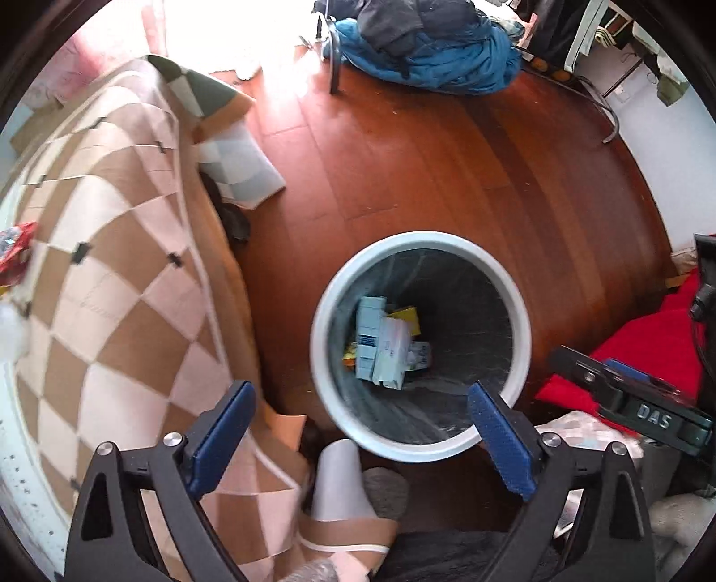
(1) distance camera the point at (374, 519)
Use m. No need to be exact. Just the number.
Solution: 0.25
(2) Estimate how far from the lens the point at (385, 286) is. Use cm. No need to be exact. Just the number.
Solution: 41
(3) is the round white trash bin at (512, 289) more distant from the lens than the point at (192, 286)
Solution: Yes
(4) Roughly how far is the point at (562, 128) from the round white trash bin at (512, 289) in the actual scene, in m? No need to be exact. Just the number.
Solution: 1.07
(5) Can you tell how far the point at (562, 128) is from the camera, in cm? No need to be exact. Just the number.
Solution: 73
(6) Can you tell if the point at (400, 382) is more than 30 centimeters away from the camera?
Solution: Yes
